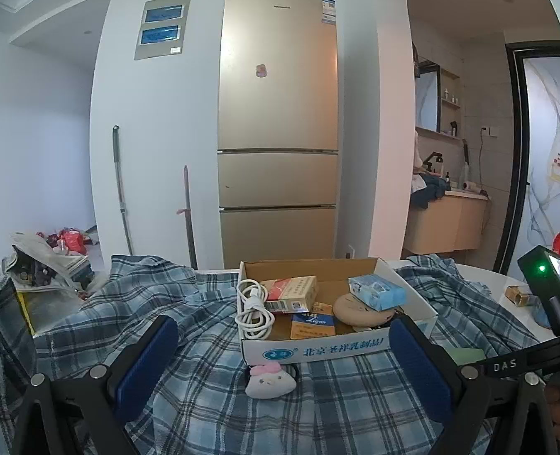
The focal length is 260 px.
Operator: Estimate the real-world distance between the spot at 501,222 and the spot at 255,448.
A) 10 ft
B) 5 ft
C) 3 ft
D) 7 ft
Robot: D)
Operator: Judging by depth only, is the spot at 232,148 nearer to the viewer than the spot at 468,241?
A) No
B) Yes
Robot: B)
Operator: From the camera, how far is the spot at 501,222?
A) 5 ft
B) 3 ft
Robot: A)
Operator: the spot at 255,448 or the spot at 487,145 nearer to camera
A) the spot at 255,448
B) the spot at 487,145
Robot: A)
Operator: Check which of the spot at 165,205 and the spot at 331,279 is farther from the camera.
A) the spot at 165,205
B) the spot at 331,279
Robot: A)
